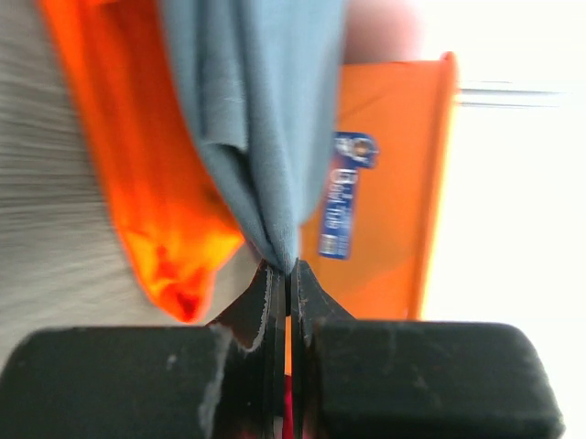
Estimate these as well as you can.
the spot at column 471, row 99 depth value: 53.5 centimeters.
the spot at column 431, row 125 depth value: 31.3 centimeters.
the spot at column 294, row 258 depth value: 13.2 centimeters.
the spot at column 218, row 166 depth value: 12.7 centimeters.
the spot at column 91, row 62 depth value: 13.2 centimeters.
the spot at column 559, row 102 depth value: 50.1 centimeters.
